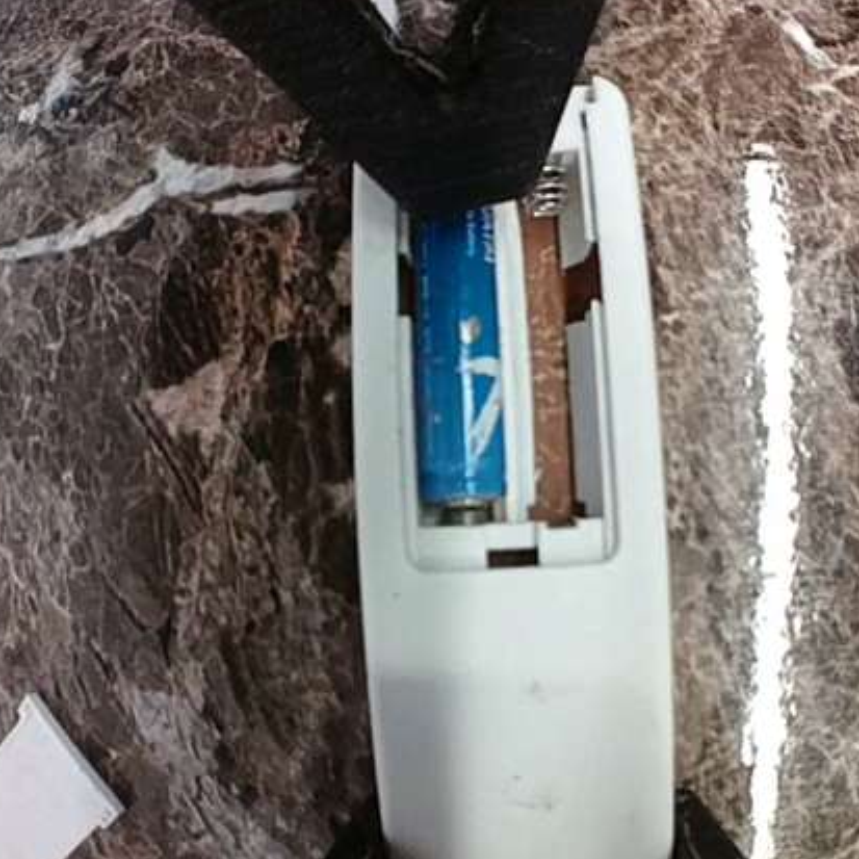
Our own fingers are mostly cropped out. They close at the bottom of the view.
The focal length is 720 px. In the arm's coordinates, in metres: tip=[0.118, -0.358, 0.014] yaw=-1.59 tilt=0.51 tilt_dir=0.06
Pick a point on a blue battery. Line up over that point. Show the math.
Blue battery: at (458, 344)
Where the gripper would land: (534, 824)
Offset right in the picture ≈ -0.007 m
Offset up in the picture ≈ 0.065 m
Picture right, in the arm's axes = (cos(yaw), sin(yaw)) = (cos(-1.59), sin(-1.59)) = (-0.019, -1.000)
Picture up, in the arm's axes = (-sin(yaw), cos(yaw)) = (1.000, -0.019)
Move = offset right × picture right + offset up × picture up = -0.007 × (-0.019, -1.000) + 0.065 × (1.000, -0.019) = (0.065, 0.006) m
New position = tip + move = (0.118, -0.358) + (0.065, 0.006) = (0.183, -0.352) m
Distance to move = √(0.065² + 0.006²) = 0.065 m
Lined up before moving (within 0.02 m)? 0.065 ≥ 0.02, so no
